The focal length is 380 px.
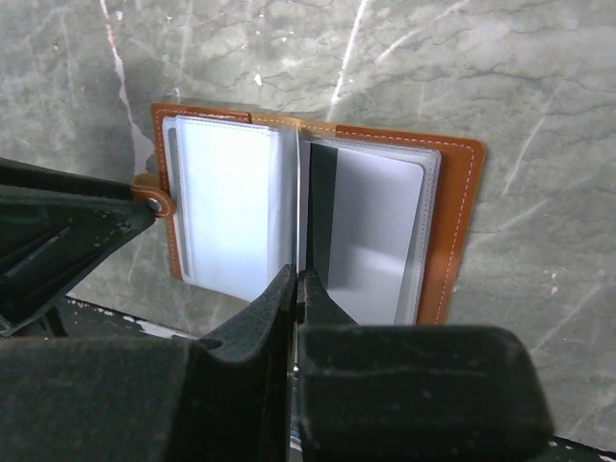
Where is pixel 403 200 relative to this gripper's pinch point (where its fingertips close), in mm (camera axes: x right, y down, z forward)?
(40, -28, 7)

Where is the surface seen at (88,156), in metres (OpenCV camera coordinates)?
(-0.141, -0.045, 0.233)

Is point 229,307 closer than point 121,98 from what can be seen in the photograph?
No

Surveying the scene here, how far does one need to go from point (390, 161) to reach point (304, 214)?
47 millimetres

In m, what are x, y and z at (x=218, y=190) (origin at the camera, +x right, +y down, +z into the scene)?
(-0.048, -0.019, 0.188)

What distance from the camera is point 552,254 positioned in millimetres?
148

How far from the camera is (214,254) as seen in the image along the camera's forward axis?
0.207 m

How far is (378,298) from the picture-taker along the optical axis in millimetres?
182

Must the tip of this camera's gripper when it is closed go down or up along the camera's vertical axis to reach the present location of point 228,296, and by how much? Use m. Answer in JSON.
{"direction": "down", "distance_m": 0.025}

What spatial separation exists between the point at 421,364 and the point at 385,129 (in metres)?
0.134

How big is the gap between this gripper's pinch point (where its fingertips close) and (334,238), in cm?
3.3

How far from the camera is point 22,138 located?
0.252 meters

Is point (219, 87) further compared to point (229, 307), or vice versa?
point (229, 307)

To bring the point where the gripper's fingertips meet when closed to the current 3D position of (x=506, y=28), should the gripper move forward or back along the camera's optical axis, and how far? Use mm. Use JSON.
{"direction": "back", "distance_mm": 24}

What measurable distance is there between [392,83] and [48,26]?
19.2 cm

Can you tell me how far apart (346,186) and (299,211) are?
0.026m

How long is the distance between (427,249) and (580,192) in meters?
0.060

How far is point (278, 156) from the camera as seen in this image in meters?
0.166

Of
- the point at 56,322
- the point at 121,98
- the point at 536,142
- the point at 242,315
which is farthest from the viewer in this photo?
the point at 56,322

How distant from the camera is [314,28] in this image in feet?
0.493

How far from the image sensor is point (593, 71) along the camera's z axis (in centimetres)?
12.1

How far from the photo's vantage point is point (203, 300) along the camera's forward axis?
0.244 m

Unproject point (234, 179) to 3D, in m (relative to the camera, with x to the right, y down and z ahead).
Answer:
(-0.039, -0.023, 0.181)

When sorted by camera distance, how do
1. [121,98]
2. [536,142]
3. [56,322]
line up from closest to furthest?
[536,142] < [121,98] < [56,322]

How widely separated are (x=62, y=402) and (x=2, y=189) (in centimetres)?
16.5

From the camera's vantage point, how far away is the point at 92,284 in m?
0.289

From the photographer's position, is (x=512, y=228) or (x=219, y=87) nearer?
(x=512, y=228)
